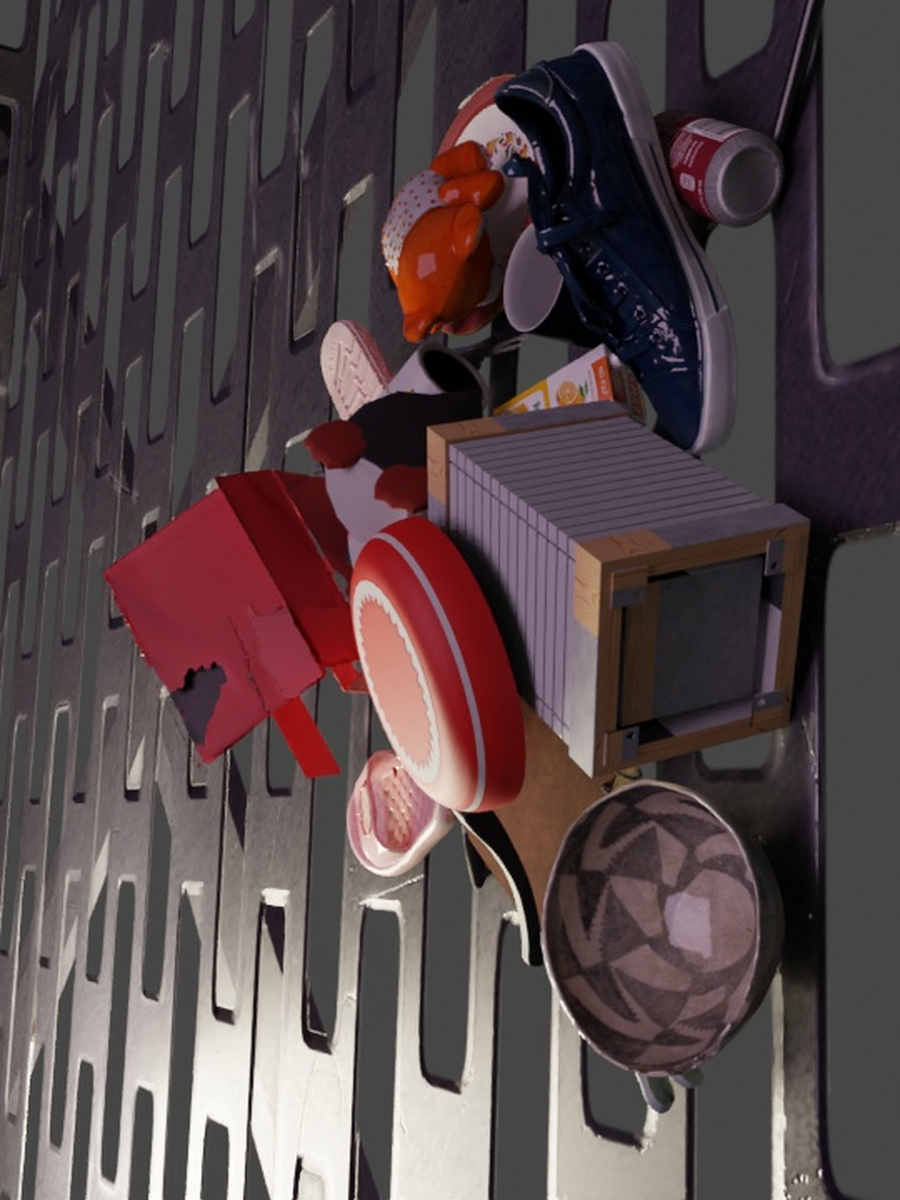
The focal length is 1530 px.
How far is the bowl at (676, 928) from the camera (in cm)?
97.2
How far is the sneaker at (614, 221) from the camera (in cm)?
103.7
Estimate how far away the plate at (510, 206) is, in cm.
135.9
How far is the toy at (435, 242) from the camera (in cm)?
130.7
